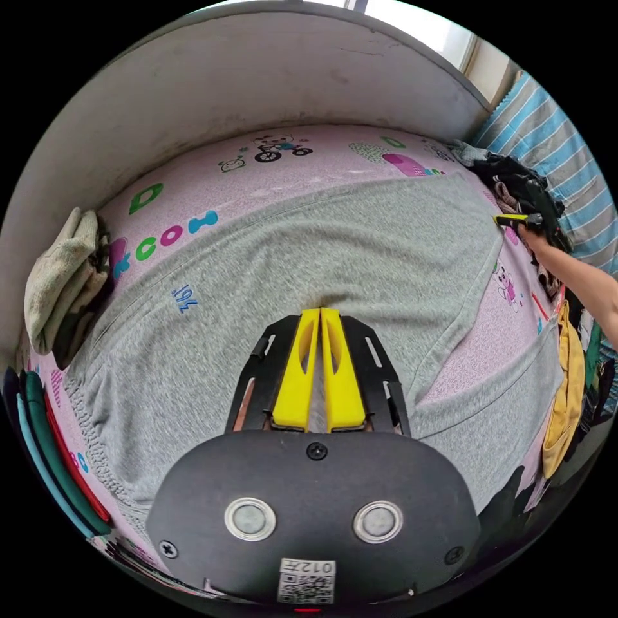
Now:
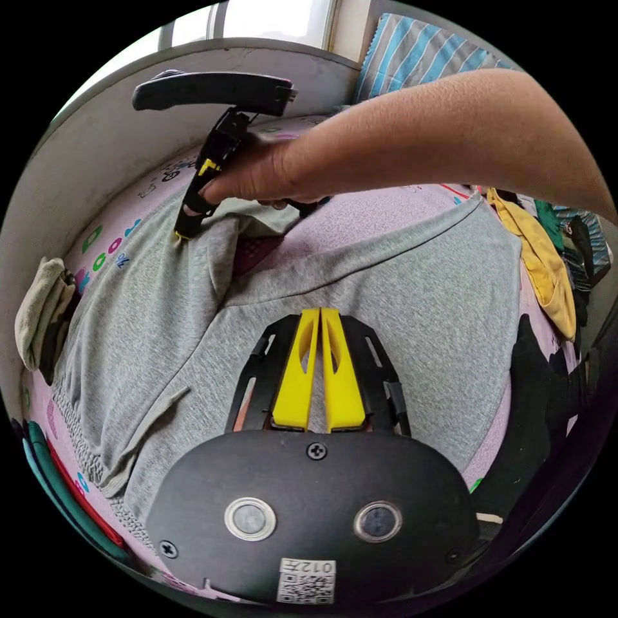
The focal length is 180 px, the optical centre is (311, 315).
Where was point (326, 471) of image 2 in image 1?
on the gripper
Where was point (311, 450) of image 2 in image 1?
on the gripper
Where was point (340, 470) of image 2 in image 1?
on the gripper
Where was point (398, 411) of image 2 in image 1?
on the gripper
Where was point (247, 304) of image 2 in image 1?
hidden
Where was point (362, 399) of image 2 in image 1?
on the gripper
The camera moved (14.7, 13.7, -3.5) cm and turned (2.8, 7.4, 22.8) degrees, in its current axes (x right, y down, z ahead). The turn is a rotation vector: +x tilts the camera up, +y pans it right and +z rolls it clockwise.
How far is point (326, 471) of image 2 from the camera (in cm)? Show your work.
Same point in image 1: it moves with the camera, so can't triangulate
Depth ~ 4.1 cm
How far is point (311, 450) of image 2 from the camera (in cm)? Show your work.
Same point in image 1: it moves with the camera, so can't triangulate
Depth ~ 4.8 cm
